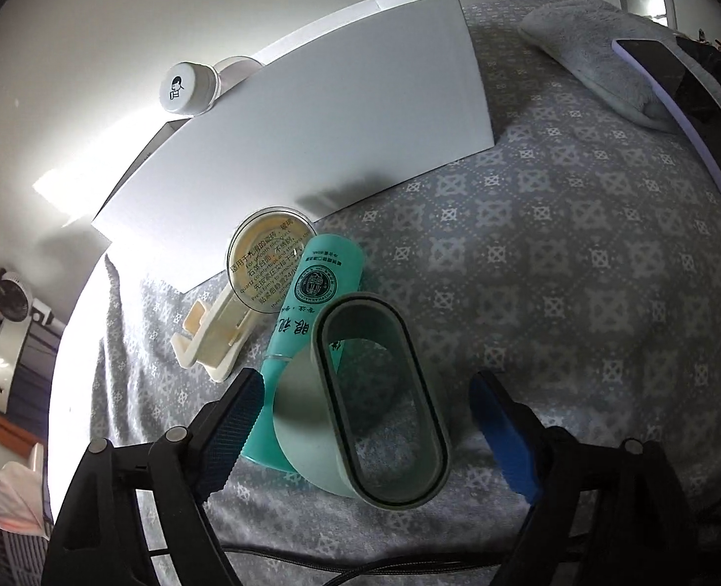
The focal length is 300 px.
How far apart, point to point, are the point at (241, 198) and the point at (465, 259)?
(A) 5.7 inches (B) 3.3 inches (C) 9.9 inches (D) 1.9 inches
A
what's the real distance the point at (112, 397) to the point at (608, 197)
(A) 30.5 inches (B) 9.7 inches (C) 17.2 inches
C
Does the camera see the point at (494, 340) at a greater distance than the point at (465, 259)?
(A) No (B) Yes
A
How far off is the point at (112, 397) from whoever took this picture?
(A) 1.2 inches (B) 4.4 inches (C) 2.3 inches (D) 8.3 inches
D
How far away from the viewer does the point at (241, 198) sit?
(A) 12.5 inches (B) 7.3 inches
B
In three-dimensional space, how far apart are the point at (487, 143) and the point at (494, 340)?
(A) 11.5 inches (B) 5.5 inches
B
